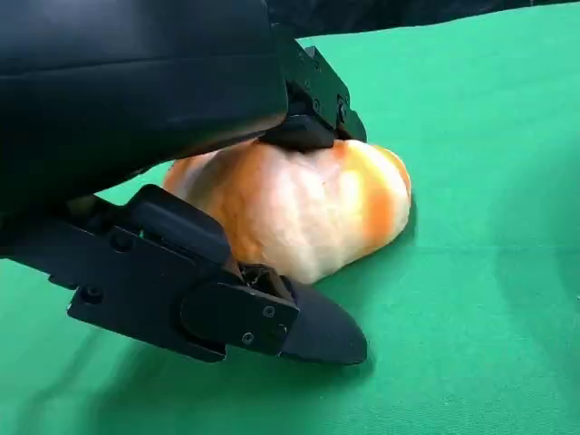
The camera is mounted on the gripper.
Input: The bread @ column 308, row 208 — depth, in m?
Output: 0.12 metres
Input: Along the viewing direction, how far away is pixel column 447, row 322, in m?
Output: 0.12 metres
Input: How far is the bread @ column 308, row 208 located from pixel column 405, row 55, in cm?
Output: 29 centimetres
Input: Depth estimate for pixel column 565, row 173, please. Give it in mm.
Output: 163 millimetres
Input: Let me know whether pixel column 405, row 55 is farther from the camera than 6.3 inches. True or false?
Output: true
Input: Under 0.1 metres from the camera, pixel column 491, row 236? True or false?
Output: false
